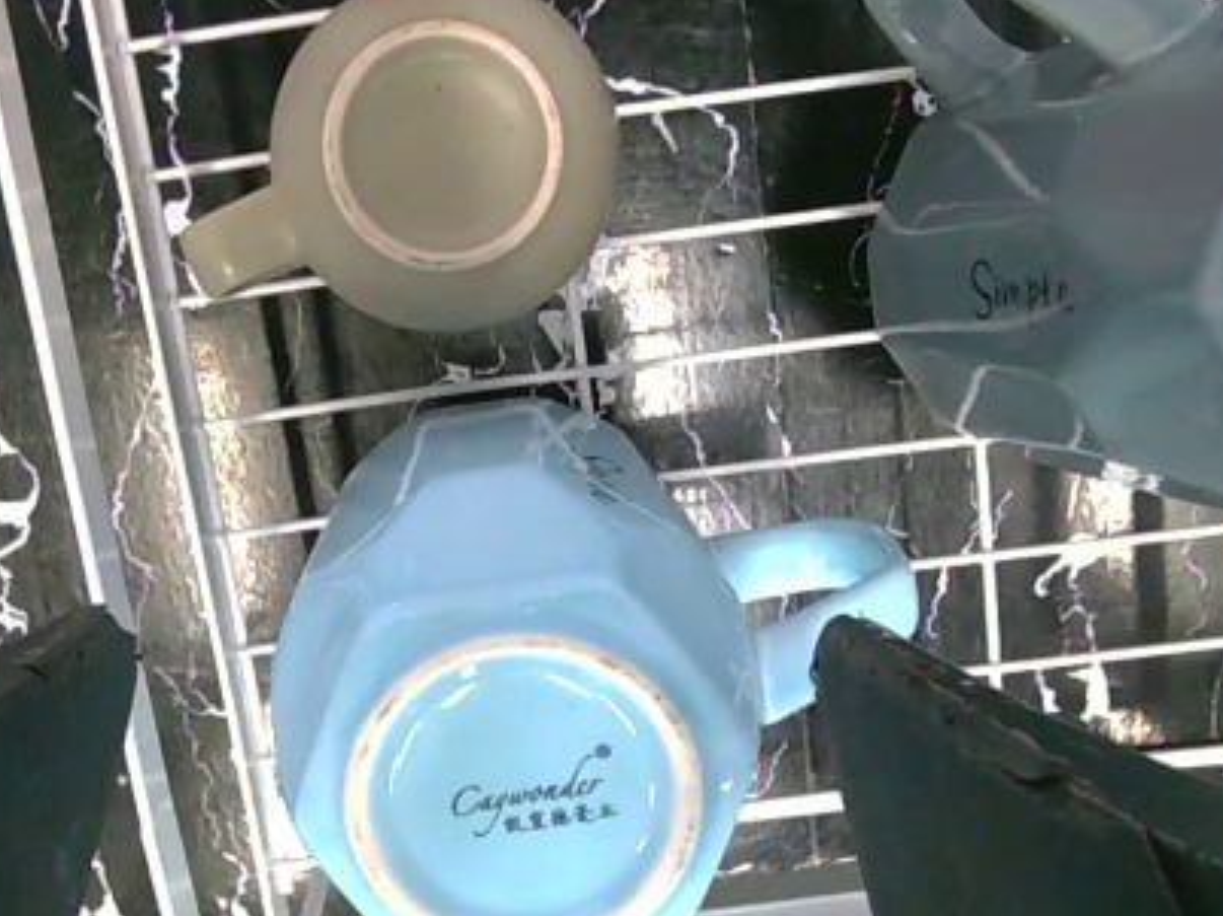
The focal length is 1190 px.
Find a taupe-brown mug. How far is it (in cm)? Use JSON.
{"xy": [433, 150], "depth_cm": 19.4}
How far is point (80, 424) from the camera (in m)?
0.20
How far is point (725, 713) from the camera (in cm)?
15.6
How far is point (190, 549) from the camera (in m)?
0.31
